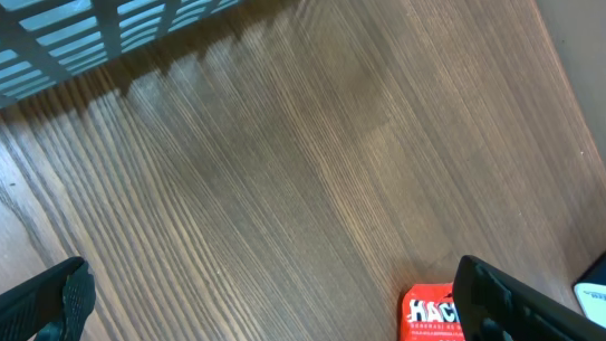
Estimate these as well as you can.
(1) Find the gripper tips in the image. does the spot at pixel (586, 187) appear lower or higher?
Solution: higher
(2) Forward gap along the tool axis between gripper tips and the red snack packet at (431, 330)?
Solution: 17.1 centimetres
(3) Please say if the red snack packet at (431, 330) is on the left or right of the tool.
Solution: right
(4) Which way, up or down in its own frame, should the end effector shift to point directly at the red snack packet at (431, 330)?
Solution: down
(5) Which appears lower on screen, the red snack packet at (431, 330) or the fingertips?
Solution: the red snack packet at (431, 330)
